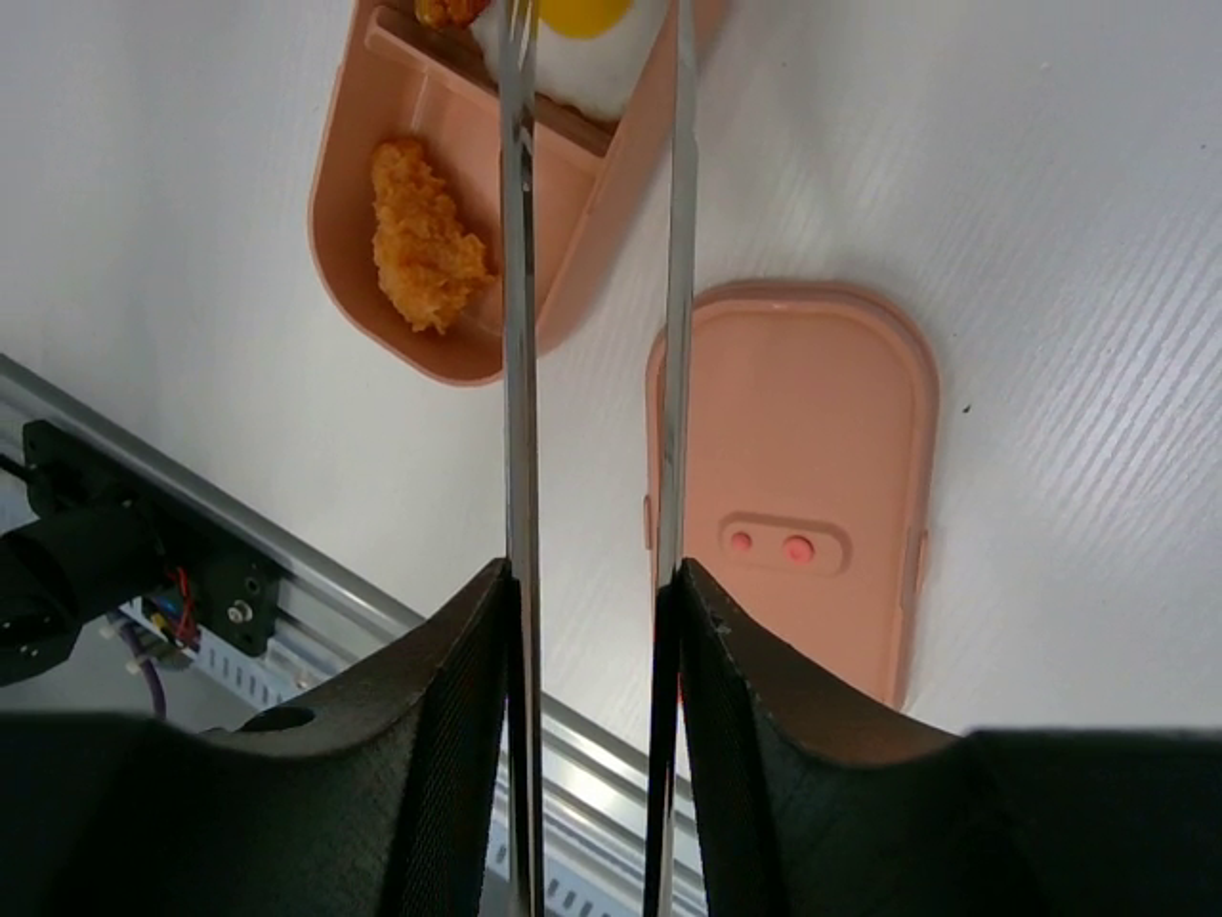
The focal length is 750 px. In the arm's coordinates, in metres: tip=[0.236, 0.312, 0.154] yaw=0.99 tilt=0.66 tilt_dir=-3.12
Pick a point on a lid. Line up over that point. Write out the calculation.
Lid: pixel (812, 415)
Going straight down, the gripper lands at: (750, 406)
Error right in the image ≈ 0.022 m
Error up in the image ≈ 0.000 m
Image right, in the arm's axes = (cos(yaw), sin(yaw)) = (cos(0.99), sin(0.99)) = (0.549, 0.836)
Image up, in the arm's axes = (-sin(yaw), cos(yaw)) = (-0.836, 0.549)
Move = error right × image right + error up × image up = 0.022 × (0.549, 0.836) + 0.000 × (-0.836, 0.549) = (0.012, 0.018) m
New position = tip + move = (0.236, 0.312) + (0.012, 0.018) = (0.248, 0.330) m
Distance to move = √(0.012² + 0.018²) = 0.022 m
Lined up to begin with (within 0.02 m)? 0.022 ≥ 0.02, so no
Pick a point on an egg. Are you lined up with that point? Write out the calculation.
Egg: pixel (596, 42)
Going straight down, the gripper lands at: (750, 406)
Error right in the image ≈ -0.059 m
Error up in the image ≈ 0.119 m
Image right, in the arm's axes = (cos(yaw), sin(yaw)) = (cos(0.99), sin(0.99)) = (0.549, 0.836)
Image up, in the arm's axes = (-sin(yaw), cos(yaw)) = (-0.836, 0.549)
Move = error right × image right + error up × image up = -0.059 × (0.549, 0.836) + 0.119 × (-0.836, 0.549) = (-0.132, 0.016) m
New position = tip + move = (0.236, 0.312) + (-0.132, 0.016) = (0.104, 0.328) m
Distance to move = √((-0.132)² + 0.016²) = 0.133 m
Lined up (within 0.02 m)? 0.133 ≥ 0.02, so no
